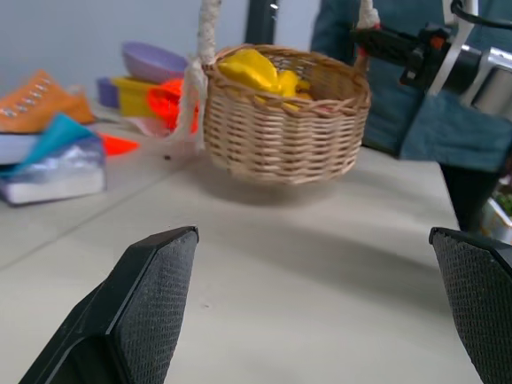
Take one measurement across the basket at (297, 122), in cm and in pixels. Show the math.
Actual span ≈ 19.4 cm
Opposite edges: (204, 77), (358, 152)
Span in pixels = √((358 - 204)² + (152 - 77)²) = 171 px
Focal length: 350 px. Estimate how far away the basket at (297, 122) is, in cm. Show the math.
Depth = focal length × actual span / span in pixels = 350 × 19.4 / 171 = 39.7 cm
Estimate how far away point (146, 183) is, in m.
0.430
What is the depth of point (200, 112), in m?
0.406
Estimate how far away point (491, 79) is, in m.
0.352
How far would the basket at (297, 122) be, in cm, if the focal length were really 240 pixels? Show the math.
Depth = focal length × actual span / span in pixels = 240 × 19.4 / 171 = 27.2 cm
